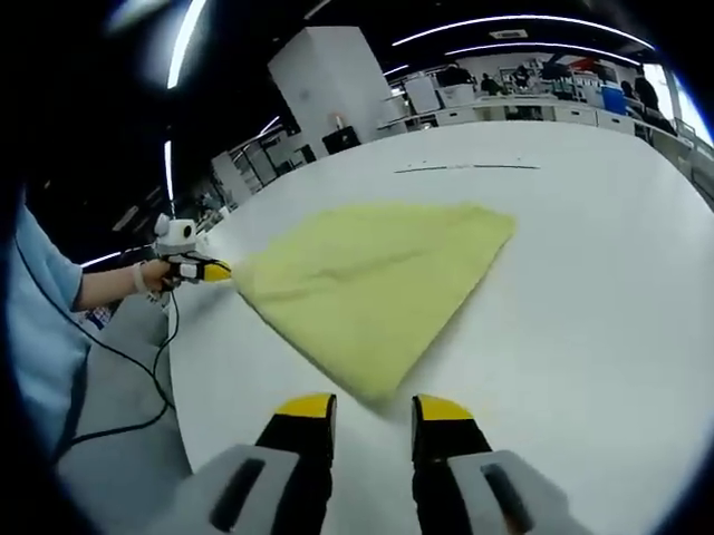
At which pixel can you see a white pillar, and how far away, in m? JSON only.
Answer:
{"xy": [336, 84], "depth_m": 1.833}

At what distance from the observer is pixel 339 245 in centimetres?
29.3

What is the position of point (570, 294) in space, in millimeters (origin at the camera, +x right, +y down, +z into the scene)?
(145, 7, 124)

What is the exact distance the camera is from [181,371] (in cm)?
24.0

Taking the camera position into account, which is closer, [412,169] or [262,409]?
[262,409]

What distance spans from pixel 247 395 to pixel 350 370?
0.10 metres

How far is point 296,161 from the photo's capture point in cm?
473.0

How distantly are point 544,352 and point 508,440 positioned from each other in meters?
0.06

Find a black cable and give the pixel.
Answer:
(150, 372)

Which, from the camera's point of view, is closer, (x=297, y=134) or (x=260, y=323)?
(x=260, y=323)

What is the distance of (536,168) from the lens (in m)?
0.27

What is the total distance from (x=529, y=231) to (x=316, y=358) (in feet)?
0.74

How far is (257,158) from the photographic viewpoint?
4689 millimetres

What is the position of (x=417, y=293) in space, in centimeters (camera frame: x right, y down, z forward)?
(3.7, 0.7, 17.9)

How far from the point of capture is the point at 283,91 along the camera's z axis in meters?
2.29

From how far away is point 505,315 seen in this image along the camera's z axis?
14.0 centimetres

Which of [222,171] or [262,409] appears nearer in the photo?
[262,409]

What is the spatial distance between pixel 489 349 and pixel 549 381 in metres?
0.04

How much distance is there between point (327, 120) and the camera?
2.31m
